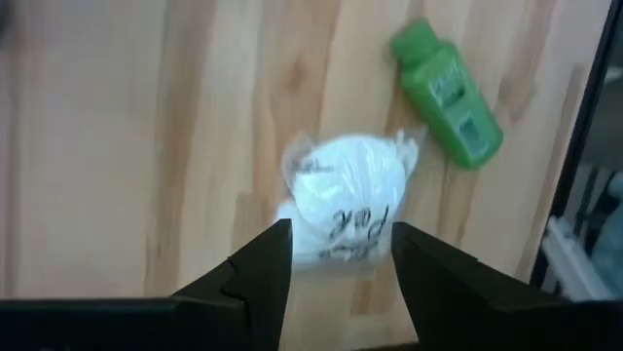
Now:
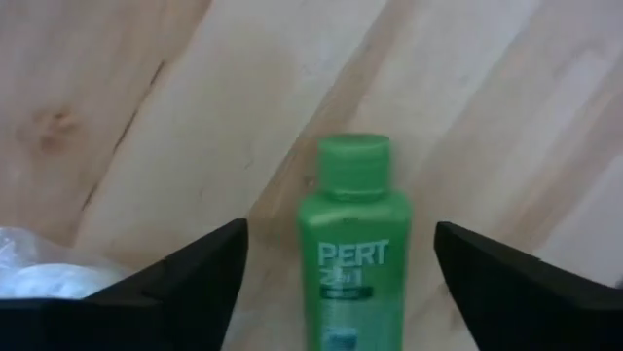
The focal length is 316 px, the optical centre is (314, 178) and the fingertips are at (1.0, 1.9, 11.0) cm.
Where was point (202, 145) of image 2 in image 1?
[362, 61]
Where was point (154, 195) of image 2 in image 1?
[348, 96]
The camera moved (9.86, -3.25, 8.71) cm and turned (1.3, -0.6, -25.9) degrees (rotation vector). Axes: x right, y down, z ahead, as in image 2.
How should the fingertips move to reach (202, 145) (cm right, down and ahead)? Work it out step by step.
Same point in image 1: (362, 61)
Lens distortion: small
Without the rotation = (362, 61) rotated by (-1.3, 0.6, 25.9) degrees = (409, 102)
Shift in x = 409 - 202 = 207 px
Pixels from centre = 409 - 314 = 95 px
Depth = (focal length * move right - pixels from centre * move ahead) / shift = (316 * 9.86 - 95 * 8.71) / 207 = (3115.76 - 827.45) / 207 = 2288.31 / 207 = 11.1 cm
Right of the camera = (x - centre x) * depth / focal length = (202 - 314) * 11.1 / 316 = -3.9 cm
Down from the camera = (y - centre y) * depth / focal length = (145 - 178) * 11.1 / 316 = -1.2 cm
From the fingertips = (right, down, depth) - fingertips = (-3.9, -1.2, 11.1) - (1.0, 1.9, 11.0) = (-4.9, -3.1, 0.1) cm
Would closing now pinch that exact spot? no
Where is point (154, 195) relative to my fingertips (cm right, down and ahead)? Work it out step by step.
Same point in image 1: (348, 96)
Lens distortion: small
Without the rotation = (348, 96) rotated by (-1.3, 0.6, 25.9) degrees = (382, 127)
Shift in x = 382 - 154 = 228 px
Pixels from centre = 382 - 314 = 68 px
Depth = (focal length * move right - pixels from centre * move ahead) / shift = (316 * 9.86 - 68 * 8.71) / 228 = (3115.76 - 592.28) / 228 = 2523.48 / 228 = 11.1 cm
Right of the camera = (x - centre x) * depth / focal length = (154 - 314) * 11.1 / 316 = -5.6 cm
Down from the camera = (y - centre y) * depth / focal length = (195 - 178) * 11.1 / 316 = 0.6 cm
From the fingertips = (right, down, depth) - fingertips = (-5.6, 0.6, 11.1) - (1.0, 1.9, 11.0) = (-6.6, -1.3, 0.1) cm
Would closing now pinch that exact spot? no
